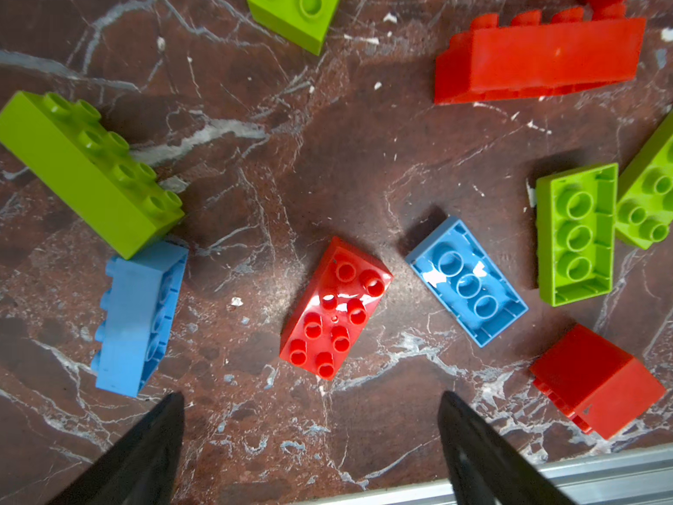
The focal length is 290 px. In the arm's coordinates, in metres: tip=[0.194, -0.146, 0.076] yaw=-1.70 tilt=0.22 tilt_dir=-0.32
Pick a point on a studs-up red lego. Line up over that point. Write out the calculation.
Studs-up red lego: at (335, 307)
Going straight down, the gripper lands at: (303, 324)
Gap right in the image ~ 0.015 m
Gap up in the image ~ 0.010 m
Image right, in the arm's axes = (cos(yaw), sin(yaw)) = (cos(-1.70), sin(-1.70)) = (-0.129, -0.992)
Image up, in the arm's axes = (-sin(yaw), cos(yaw)) = (0.992, -0.129)
Move = gap right * image right + gap up * image up = 0.015 * (-0.129, -0.992) + 0.010 * (0.992, -0.129) = (0.008, -0.016) m
New position = tip + move = (0.194, -0.146) + (0.008, -0.016) = (0.202, -0.162) m
Distance to move = sqrt(0.008**2 + (-0.016)**2) = 0.018 m
Lined up to begin with (within 0.02 m)? 0.018 < 0.02, so yes
